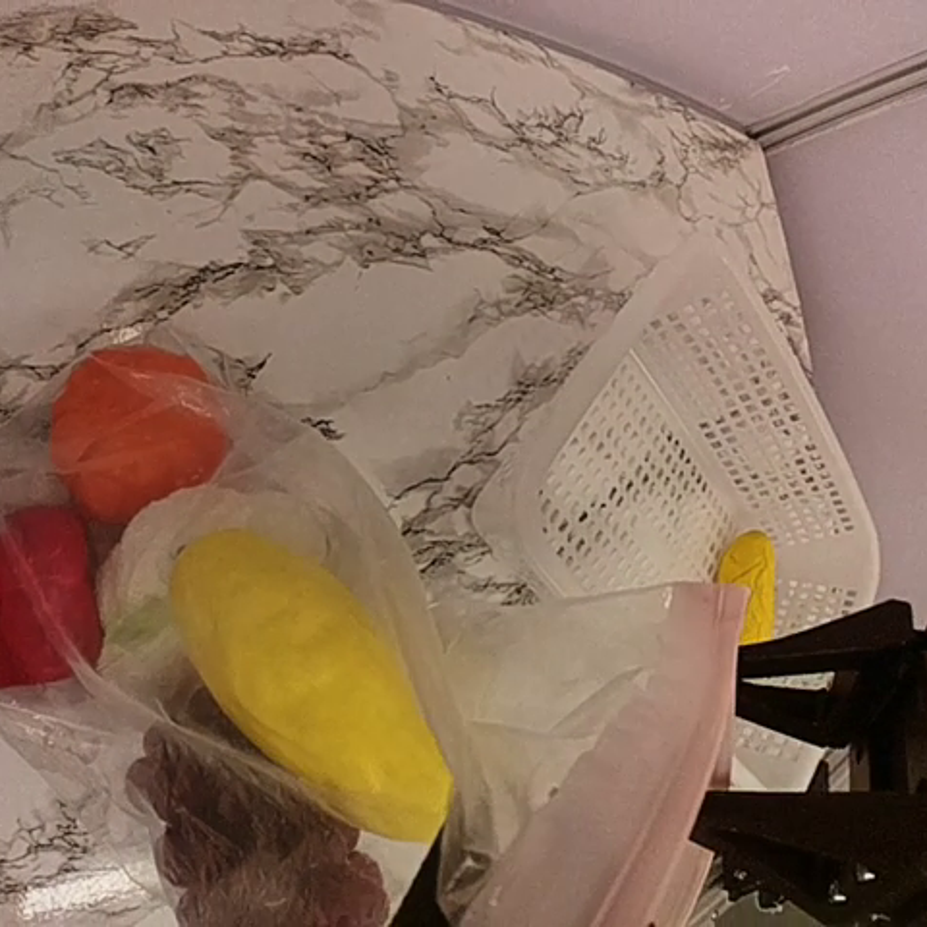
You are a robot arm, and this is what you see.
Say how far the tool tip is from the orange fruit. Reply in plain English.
The separation between the fingertips and the orange fruit measures 202 millimetres.

